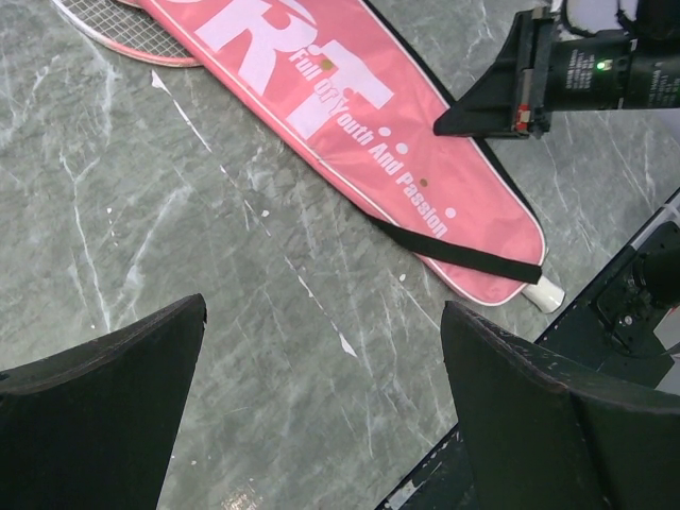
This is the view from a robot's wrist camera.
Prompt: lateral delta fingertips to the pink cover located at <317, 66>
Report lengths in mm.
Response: I need to move sideways to line up with the pink cover located at <317, 66>, and the move is 19 mm to the left.

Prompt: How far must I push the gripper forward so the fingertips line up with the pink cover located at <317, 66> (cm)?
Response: The approach depth from the fingertips to the pink cover located at <317, 66> is about 31.9 cm.

